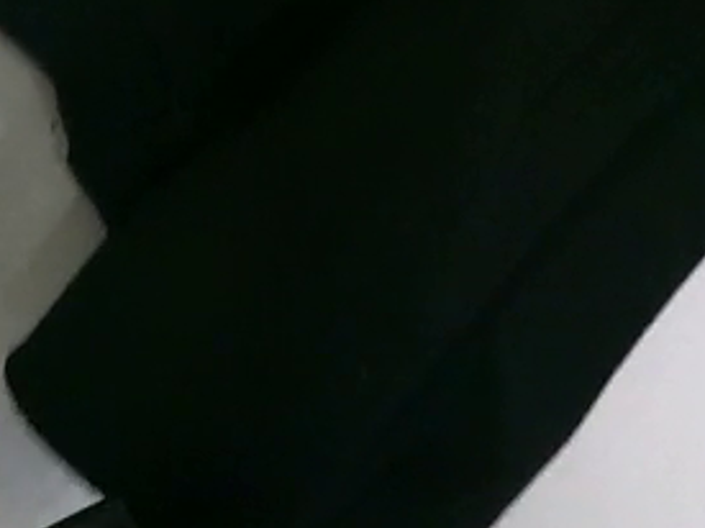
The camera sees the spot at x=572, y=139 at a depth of 20 cm.
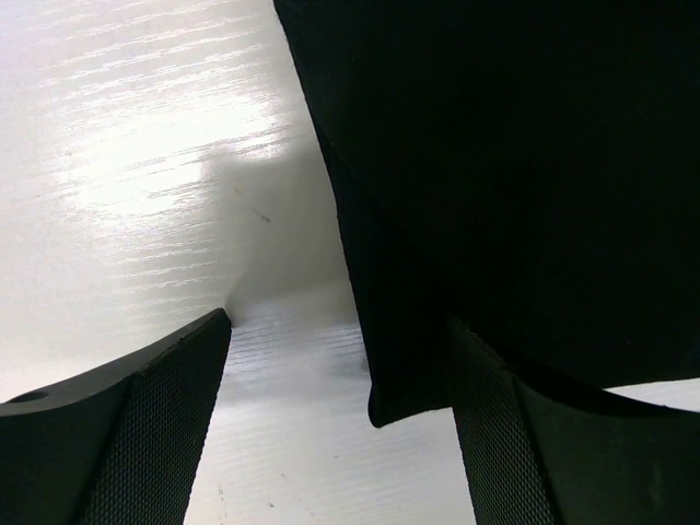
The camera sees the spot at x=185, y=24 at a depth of 12 cm.
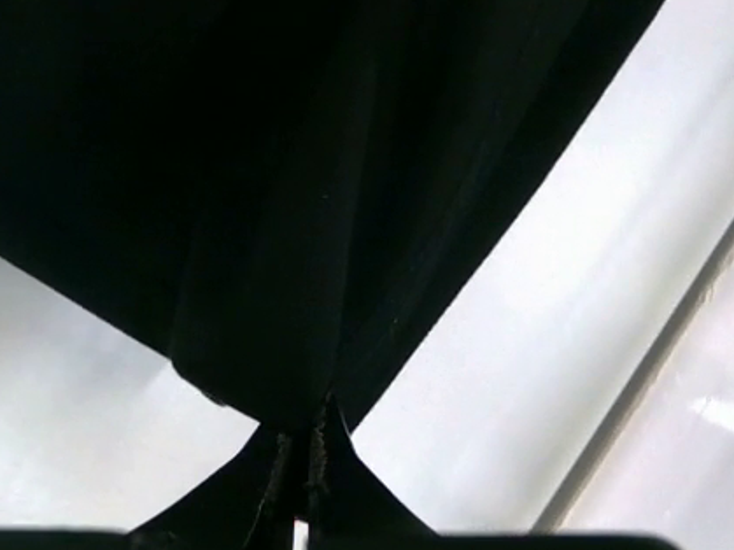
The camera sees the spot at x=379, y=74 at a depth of 24 cm.
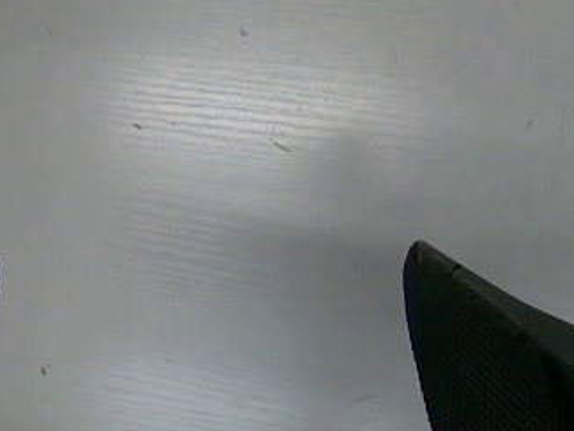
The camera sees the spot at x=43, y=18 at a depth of 34 cm.
